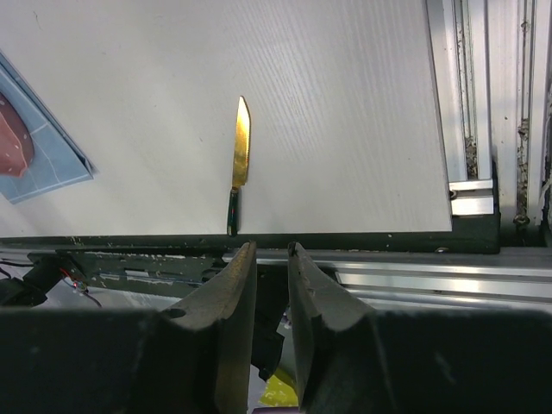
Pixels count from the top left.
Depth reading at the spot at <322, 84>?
About 27.8 centimetres from the camera.
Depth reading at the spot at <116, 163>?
About 45.7 centimetres from the camera.
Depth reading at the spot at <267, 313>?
About 42.1 centimetres from the camera.
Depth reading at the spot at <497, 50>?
About 25.0 centimetres from the camera.
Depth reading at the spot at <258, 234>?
About 44.4 centimetres from the camera.
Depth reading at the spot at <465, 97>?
About 25.9 centimetres from the camera.
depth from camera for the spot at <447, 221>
Roughly 31.3 centimetres.
